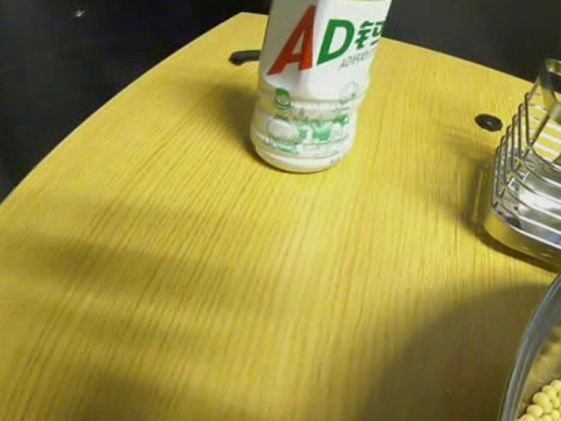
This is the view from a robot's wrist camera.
Depth ordering question: the wooden bench at 149,294 in front of the spot at pixel 411,177 relative to the camera?
Yes.

Depth-wise, the spot at pixel 380,63 or the white drink bottle at 326,36: which comes first?
white drink bottle at 326,36

depth of the spot at pixel 353,279
Give it in centimetres. No need to be exact.
20

Does the spot at pixel 153,136 appear deeper in the image than the spot at pixel 347,101?
Yes.

Say which is nearer to the lens: the spot at pixel 433,143 or the spot at pixel 500,380.
spot at pixel 500,380

How far apart are the spot at pixel 153,136 and the white drink bottle at 326,36 in real space, point to point? Give it in centimetres. No need to be exact.
14

Between the wooden bench at 149,294 and the spot at pixel 433,143, what's the distance? Give it in centimetres. No need to be exact.
23

